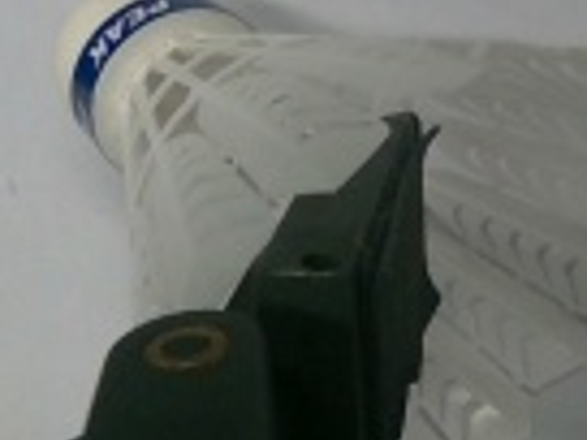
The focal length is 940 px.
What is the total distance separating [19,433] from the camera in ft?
0.498

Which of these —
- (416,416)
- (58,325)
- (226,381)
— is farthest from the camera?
(58,325)

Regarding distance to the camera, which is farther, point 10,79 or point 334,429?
point 10,79

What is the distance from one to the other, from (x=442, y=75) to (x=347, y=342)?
6.9cm

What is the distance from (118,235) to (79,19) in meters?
0.033

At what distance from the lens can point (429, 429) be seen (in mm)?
127

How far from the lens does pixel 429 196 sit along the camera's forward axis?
12.1 cm

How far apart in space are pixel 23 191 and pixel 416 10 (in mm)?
68

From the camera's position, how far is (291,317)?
0.077 meters

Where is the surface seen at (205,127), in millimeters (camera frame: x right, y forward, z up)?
(-11, 127, 12)

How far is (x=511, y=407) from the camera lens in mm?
122

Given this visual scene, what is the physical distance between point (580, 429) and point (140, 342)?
65mm

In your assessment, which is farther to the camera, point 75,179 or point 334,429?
point 75,179

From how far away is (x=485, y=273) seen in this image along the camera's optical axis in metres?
0.127

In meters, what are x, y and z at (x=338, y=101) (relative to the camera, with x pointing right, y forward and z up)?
(0.006, 0.126, 0.016)

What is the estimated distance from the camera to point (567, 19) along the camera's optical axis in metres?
0.129

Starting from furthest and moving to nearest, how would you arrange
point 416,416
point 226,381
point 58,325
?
point 58,325, point 416,416, point 226,381

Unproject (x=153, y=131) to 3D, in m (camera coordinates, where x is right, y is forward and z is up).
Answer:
(-0.017, 0.129, 0.012)

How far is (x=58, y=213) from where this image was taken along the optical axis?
157 mm

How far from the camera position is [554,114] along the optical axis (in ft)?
0.418

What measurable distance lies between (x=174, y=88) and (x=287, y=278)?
0.185ft

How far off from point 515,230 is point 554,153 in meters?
0.012
